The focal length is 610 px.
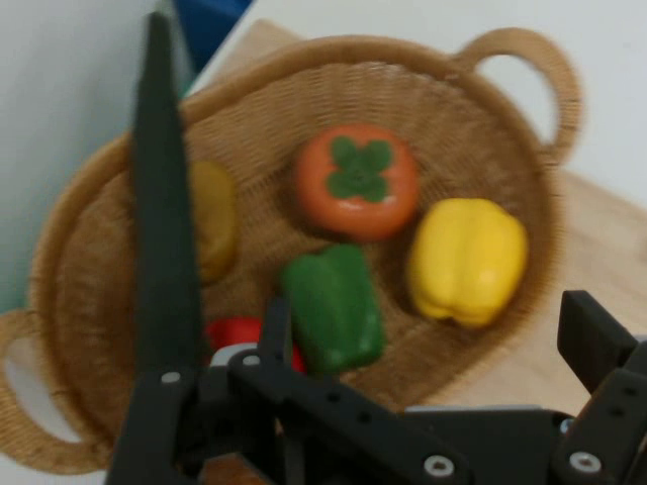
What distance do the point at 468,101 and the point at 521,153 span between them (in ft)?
0.196

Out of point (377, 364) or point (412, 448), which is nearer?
point (412, 448)

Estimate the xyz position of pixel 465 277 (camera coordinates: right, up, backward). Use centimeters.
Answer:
(9.1, -2.3, -39.4)

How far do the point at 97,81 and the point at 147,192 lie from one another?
380 mm

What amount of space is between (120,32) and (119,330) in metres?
0.395

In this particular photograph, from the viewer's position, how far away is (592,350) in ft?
0.531

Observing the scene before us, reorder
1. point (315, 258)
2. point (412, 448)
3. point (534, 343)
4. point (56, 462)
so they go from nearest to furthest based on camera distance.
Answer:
point (412, 448) < point (56, 462) < point (315, 258) < point (534, 343)

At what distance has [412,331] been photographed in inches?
17.69

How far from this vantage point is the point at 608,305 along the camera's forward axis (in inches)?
18.37

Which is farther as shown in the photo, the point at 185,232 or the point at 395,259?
the point at 395,259

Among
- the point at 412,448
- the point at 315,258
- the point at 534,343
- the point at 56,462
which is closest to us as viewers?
the point at 412,448

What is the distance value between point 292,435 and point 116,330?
1.146ft

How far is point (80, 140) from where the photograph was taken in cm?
70.5

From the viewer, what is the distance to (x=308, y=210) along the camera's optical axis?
427 mm

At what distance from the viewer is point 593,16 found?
59.7 centimetres

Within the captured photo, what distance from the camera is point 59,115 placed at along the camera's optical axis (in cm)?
65.6

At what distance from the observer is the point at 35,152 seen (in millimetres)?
650

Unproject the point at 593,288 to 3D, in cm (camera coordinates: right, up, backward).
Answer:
(20.6, -3.6, -47.1)

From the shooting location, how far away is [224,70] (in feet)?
1.816

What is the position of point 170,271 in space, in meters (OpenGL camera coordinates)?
(-0.088, -0.017, -0.349)

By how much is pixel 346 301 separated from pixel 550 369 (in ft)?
0.552

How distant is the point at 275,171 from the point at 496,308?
0.205 metres

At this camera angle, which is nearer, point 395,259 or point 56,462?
point 56,462
